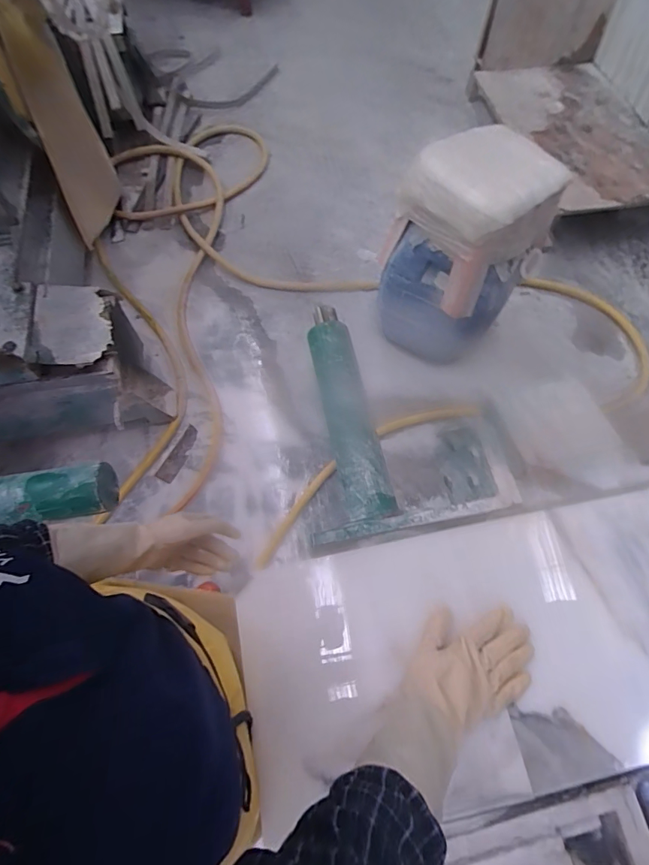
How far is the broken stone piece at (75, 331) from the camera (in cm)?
116.5
